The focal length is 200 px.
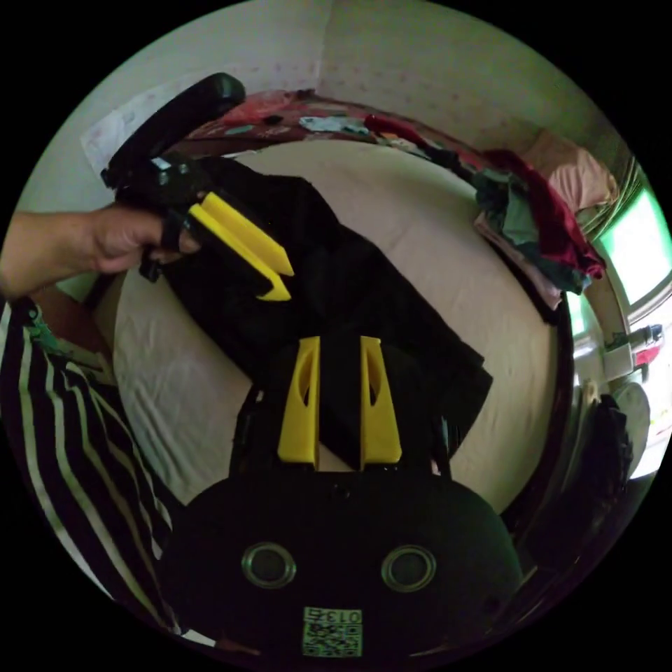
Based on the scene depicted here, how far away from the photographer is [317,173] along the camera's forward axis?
0.37 meters

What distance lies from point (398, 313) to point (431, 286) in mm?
98

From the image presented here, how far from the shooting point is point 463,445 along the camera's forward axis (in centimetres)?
23.0

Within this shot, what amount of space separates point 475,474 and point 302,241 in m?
0.45

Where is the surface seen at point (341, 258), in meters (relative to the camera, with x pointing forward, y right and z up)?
(0.275, 0.005, 0.124)

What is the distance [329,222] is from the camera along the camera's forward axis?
0.938 ft

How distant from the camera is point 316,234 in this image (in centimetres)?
28.1

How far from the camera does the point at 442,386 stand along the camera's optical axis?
24.3 centimetres

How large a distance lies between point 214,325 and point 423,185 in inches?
23.75

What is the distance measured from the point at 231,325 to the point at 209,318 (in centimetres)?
3.8

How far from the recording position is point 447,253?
13.17 inches

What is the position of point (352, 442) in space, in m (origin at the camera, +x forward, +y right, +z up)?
(0.210, 0.016, -0.115)

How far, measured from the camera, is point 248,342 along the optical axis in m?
0.22

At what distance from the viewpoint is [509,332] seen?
300mm

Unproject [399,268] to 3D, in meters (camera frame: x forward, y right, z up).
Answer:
(0.304, 0.101, 0.123)

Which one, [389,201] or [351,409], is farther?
[389,201]

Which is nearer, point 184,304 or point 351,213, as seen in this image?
point 184,304

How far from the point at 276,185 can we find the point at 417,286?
32.9 cm

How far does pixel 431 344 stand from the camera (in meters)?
0.26

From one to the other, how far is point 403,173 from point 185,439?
0.76 metres

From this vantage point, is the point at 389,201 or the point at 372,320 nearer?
the point at 372,320
